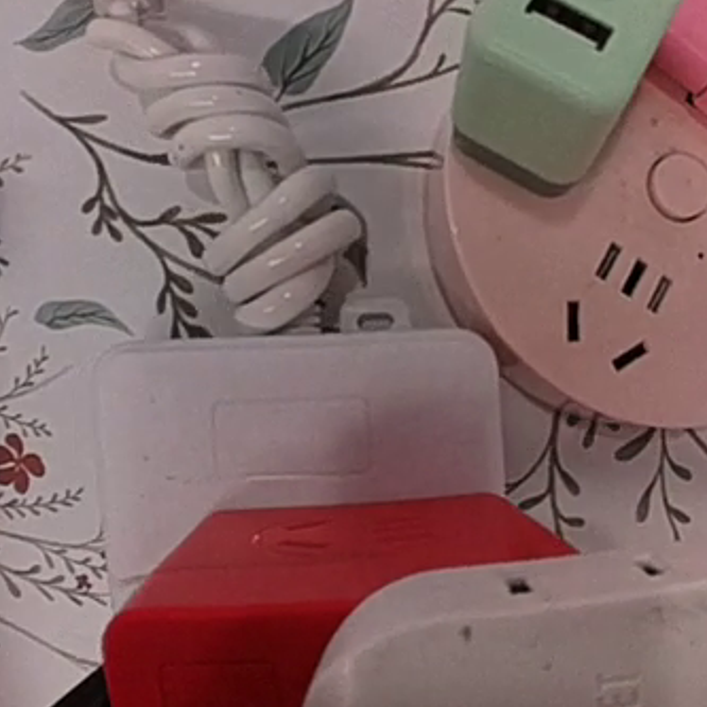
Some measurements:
Prompt: To be placed on the round pink socket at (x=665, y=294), does the green plug have to go down or up in the frame?
1) down 2) up
Response: 1

Prompt: Is the gripper located right or left of the round pink socket in the camera view?
1) left 2) right
Response: 1

Prompt: Does moving the gripper forward 1 inch result in the fingertips stopping short of the round pink socket?
1) No 2) Yes
Response: 2

Prompt: With the green plug held still, would the gripper need to move right to line up with it?
1) Yes 2) No
Response: 1

